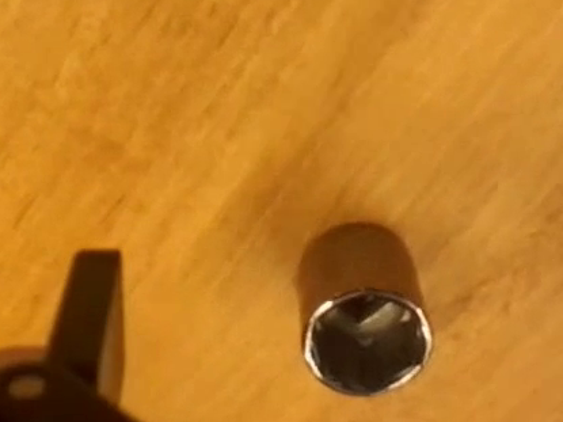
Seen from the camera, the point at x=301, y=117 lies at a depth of 8.5 inches.
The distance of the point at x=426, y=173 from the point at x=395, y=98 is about 0.8 inches.
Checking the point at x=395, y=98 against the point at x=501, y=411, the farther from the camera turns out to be the point at x=501, y=411.
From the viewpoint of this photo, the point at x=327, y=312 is 8.1 inches away.
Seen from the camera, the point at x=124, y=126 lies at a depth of 8.5 inches.
